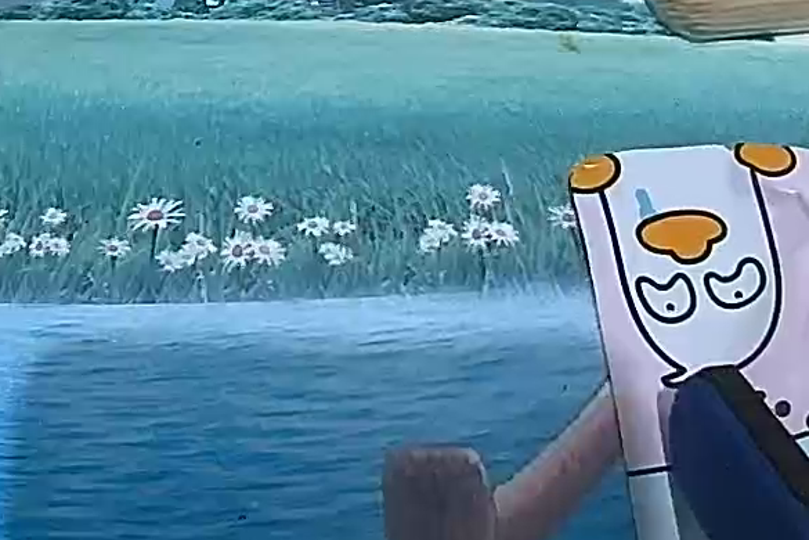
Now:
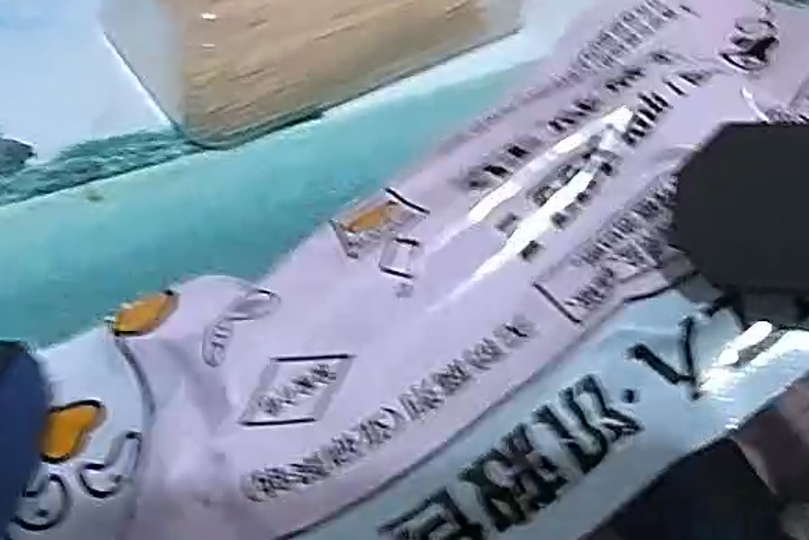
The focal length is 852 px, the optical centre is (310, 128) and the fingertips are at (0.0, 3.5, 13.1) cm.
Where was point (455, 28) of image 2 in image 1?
out of view
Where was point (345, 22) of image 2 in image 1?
out of view
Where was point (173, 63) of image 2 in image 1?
out of view
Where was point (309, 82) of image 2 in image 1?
[773, 8]
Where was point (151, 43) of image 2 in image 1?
out of view
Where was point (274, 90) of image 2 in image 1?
[747, 5]
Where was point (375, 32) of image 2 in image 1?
out of view
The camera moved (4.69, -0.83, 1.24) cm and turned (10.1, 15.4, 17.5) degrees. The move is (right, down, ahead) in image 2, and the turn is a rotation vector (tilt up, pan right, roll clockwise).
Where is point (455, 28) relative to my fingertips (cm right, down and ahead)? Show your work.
Same point in image 1: out of view, so can't triangulate
Depth ≈ 19.5 cm
Right of the camera = (x - centre x) × depth / focal length = (455 - 310) × 19.5 / 852 = 3.3 cm
Down from the camera = (y - centre y) × depth / focal length = (28 - 128) × 19.5 / 852 = -2.3 cm
From the fingertips = (right, down, depth) - fingertips = (3.3, -2.3, 19.5) - (0.0, 3.5, 13.1) = (3.3, -5.8, 6.4) cm
If I closed now, would that point be between the fingertips? no
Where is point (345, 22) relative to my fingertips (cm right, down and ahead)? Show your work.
Same point in image 1: out of view, so can't triangulate
Depth ≈ 18.3 cm
Right of the camera = (x - centre x) × depth / focal length = (345 - 310) × 18.3 / 852 = 0.8 cm
Down from the camera = (y - centre y) × depth / focal length = (22 - 128) × 18.3 / 852 = -2.3 cm
From the fingertips = (right, down, depth) - fingertips = (0.8, -2.3, 18.3) - (0.0, 3.5, 13.1) = (0.8, -5.8, 5.2) cm
If I closed now, would that point be between the fingertips? no
